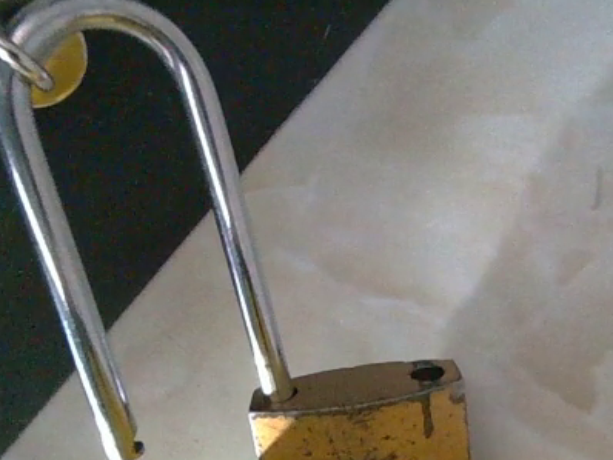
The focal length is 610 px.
- Measured from the camera, is the spot at pixel [402, 396] farther than the spot at pixel [68, 453]? True or false?
- False.
- Estimate the distance between the camera and the spot at pixel [242, 136].
- Approx. 11.4 centimetres.
- Now determine: the spot at pixel [142, 20] or the spot at pixel [233, 99], which is farther from the camera?
- The spot at pixel [233, 99].
- Distance between the spot at pixel [233, 99] and the spot at pixel [242, 136] please
- Approx. 0.8 centimetres.
- Estimate how far the spot at pixel [142, 20] lies from the spot at pixel [68, 453] in the physical scene.
- Approx. 8.7 centimetres.
